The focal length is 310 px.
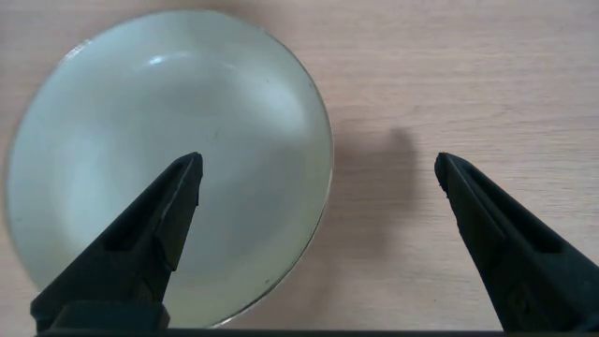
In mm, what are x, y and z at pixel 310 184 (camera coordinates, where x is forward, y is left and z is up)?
(155, -6, -9)

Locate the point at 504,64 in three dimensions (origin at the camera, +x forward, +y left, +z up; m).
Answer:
(0.180, -0.123, 0.062)

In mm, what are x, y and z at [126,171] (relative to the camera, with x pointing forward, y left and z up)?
(172, 98, -2)

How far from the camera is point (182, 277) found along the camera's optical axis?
0.507 feet

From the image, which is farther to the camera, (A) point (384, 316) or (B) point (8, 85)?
(B) point (8, 85)

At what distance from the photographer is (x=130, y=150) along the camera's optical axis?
0.174 meters

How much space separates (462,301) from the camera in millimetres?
141

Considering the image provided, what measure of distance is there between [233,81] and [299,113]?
0.146ft

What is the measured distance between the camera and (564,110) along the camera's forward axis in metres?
0.168

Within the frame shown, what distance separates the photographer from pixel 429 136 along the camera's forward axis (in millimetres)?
169

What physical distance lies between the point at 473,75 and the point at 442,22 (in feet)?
0.138

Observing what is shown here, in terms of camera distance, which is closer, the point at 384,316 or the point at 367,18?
the point at 384,316

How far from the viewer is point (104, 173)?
168mm

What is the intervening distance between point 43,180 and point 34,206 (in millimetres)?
14

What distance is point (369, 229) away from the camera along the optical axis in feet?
0.510

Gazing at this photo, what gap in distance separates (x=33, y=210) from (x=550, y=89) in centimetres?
28.0

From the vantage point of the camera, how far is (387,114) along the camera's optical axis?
17.5cm

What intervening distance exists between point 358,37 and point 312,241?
0.131m

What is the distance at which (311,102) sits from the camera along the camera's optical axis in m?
0.160

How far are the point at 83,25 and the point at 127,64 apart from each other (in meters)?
0.086
